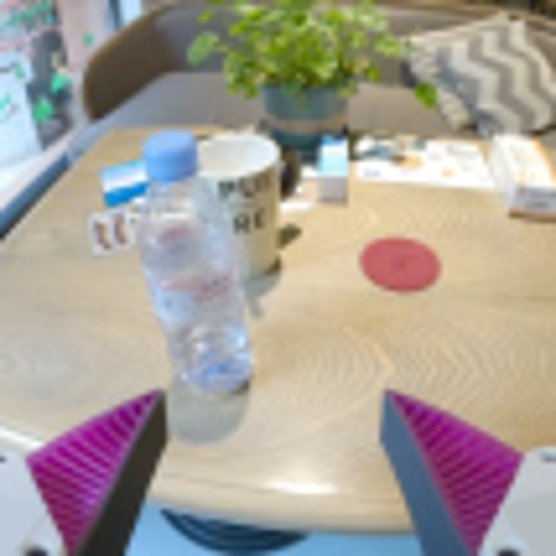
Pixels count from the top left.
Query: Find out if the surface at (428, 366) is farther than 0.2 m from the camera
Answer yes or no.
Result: Yes.
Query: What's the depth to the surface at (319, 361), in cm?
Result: Approx. 39.5 cm.
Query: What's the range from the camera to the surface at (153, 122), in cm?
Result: Approx. 124.0 cm.
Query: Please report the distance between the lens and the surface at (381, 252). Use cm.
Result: Approx. 50.3 cm.
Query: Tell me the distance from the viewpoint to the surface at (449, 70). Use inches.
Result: Approx. 49.0 in.
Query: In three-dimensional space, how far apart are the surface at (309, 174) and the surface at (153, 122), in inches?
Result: Approx. 31.1 in.
